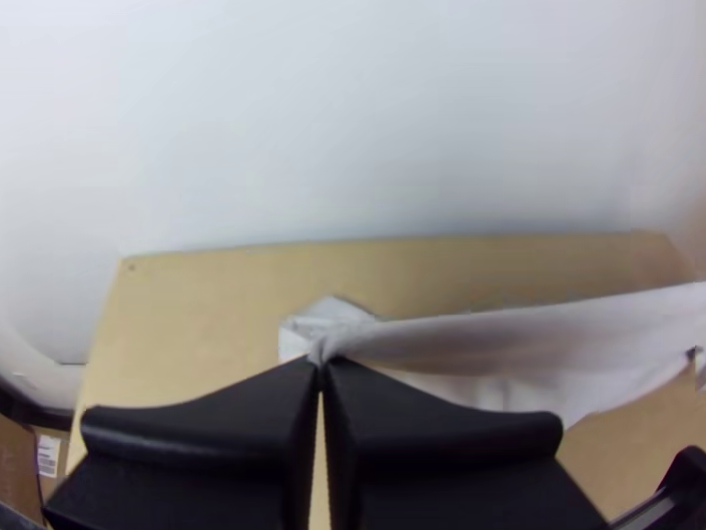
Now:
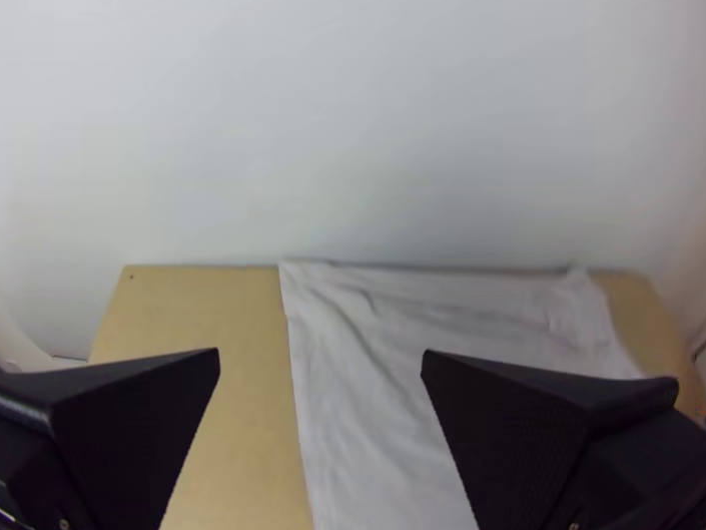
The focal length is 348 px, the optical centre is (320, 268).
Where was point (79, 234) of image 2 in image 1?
[72, 227]
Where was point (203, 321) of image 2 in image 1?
[213, 307]
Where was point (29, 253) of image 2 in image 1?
[22, 254]
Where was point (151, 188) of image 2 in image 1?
[146, 166]
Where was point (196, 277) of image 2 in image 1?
[202, 260]
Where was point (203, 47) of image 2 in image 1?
[194, 4]
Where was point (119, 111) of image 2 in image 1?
[106, 83]
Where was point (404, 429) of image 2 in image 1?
hidden
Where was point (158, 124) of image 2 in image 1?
[149, 93]
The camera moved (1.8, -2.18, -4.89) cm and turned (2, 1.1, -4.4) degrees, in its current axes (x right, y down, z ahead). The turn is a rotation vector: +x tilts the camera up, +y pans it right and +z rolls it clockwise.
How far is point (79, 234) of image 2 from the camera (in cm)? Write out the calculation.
Match in image 1: (72, 227)
Lens distortion: too large to triangulate
Estimated depth ~ 47.3 cm
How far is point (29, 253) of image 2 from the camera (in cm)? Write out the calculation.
Match in image 1: (22, 254)
Lens distortion: too large to triangulate
Estimated depth ~ 48.4 cm
